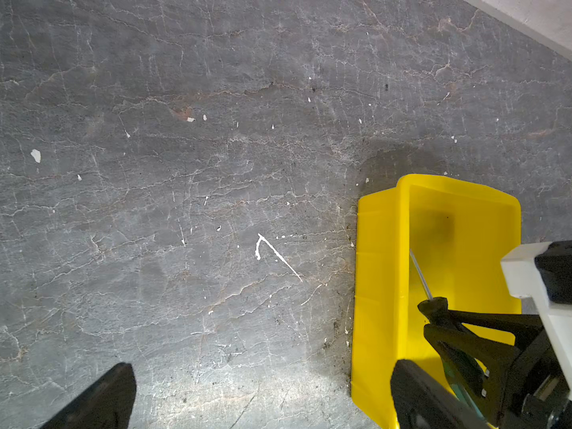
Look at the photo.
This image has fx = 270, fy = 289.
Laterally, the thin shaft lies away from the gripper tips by 19.8 cm to the right.
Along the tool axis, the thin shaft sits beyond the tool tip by 20.9 cm.
